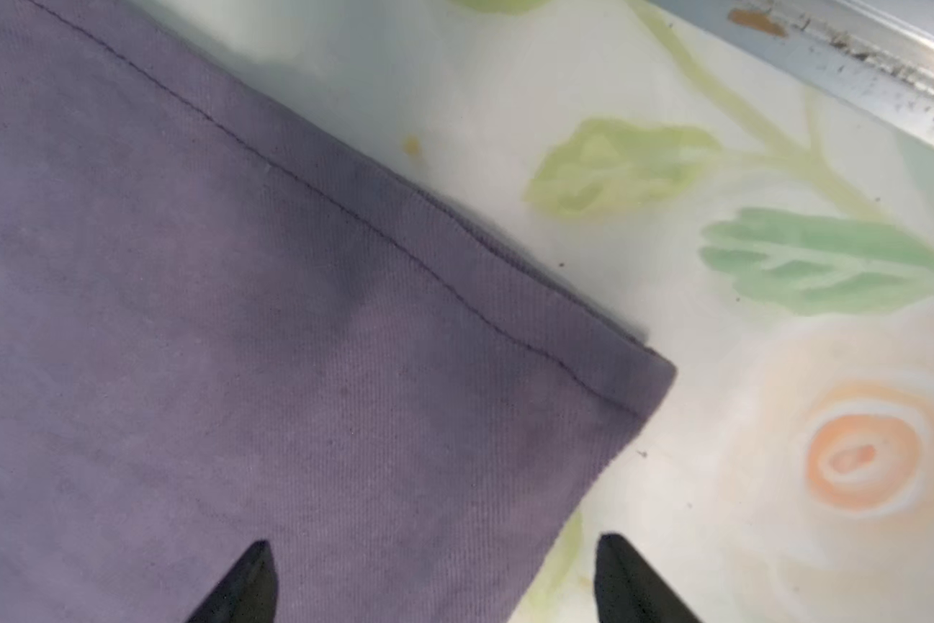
To get my fingers lined up with the cloth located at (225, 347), which way and how far do I move sideways? -> Just about 6.2 centimetres to the left.
How far ahead along the tool axis is the cloth from the TCP? -> The cloth is 6.6 centimetres ahead.
